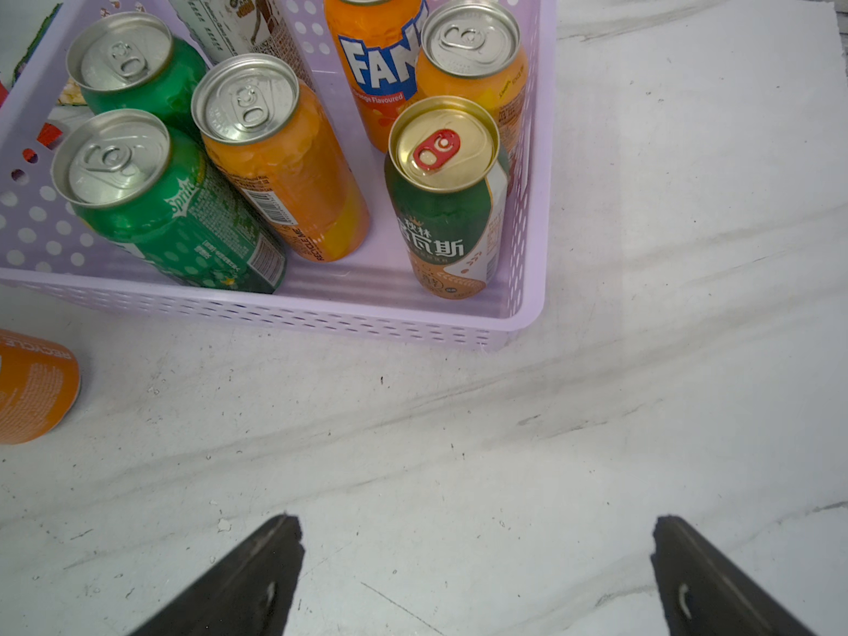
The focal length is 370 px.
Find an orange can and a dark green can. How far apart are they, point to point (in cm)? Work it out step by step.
Orange can: pixel (376, 28), depth ≈ 21.4 cm
Dark green can: pixel (144, 187), depth ≈ 17.2 cm
Difference in the image plane ≈ 14.1 cm
Depth difference = 21.4 - 17.2 = 4.2 cm
Distance = sqrt(difference in the image plane^2 + depth difference^2) = sqrt(14.1^2 + 4.2^2) = 14.7 cm
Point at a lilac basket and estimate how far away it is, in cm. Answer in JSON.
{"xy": [118, 287], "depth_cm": 19.4}
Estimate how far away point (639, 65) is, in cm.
34.8
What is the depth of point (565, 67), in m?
0.347
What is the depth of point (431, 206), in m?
0.178
